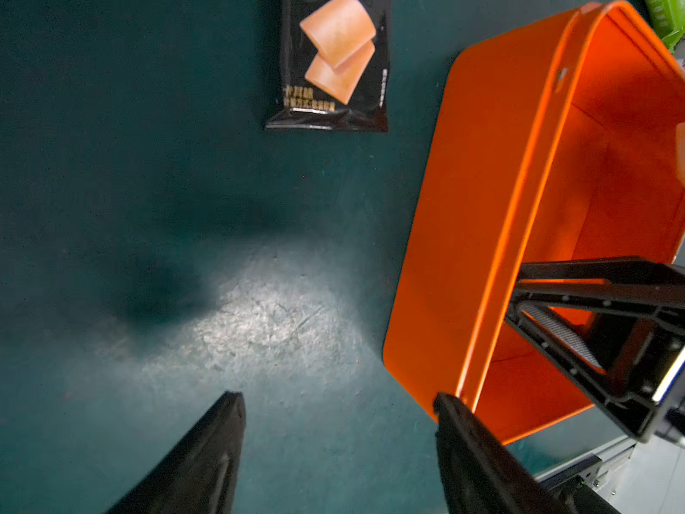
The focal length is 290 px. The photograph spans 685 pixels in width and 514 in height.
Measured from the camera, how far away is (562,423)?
33.9 centimetres

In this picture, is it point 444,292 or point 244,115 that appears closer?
point 244,115

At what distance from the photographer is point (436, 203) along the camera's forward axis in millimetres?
143

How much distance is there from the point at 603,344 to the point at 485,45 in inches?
6.36

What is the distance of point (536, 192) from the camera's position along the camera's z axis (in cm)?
10.7

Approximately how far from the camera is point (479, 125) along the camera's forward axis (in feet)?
0.410

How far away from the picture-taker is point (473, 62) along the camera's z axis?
5.12 inches

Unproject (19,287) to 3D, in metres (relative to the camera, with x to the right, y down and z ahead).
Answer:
(-0.101, 0.009, 0.089)

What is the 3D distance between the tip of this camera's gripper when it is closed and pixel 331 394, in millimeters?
69

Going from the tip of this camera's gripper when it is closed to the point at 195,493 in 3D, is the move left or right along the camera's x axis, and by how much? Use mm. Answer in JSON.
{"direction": "left", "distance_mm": 31}

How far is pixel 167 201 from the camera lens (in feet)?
0.332

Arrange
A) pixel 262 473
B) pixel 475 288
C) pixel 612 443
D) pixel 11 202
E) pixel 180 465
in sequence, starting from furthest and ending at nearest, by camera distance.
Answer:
pixel 612 443, pixel 262 473, pixel 475 288, pixel 11 202, pixel 180 465

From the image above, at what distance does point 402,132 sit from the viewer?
0.450 ft

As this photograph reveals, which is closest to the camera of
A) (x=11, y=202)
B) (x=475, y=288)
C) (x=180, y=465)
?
(x=180, y=465)

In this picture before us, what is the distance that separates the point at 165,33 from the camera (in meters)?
0.089

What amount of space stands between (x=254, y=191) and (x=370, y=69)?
63 millimetres

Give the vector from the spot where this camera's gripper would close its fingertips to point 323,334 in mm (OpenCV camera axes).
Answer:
(-9, -11, 52)

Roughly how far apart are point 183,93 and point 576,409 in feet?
0.875

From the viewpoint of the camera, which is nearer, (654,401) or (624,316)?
(654,401)

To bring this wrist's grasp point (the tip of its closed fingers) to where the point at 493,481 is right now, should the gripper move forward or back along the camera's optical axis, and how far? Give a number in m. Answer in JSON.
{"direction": "back", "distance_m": 0.030}

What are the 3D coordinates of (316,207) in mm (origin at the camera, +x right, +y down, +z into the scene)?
(-12, -21, 127)

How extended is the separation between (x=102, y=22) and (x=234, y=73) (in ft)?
0.121

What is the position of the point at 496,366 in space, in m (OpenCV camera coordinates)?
(0.116, 0.077, 0.219)

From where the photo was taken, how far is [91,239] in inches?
3.71

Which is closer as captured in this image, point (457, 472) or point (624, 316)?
point (457, 472)

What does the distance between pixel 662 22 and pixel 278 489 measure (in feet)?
1.292
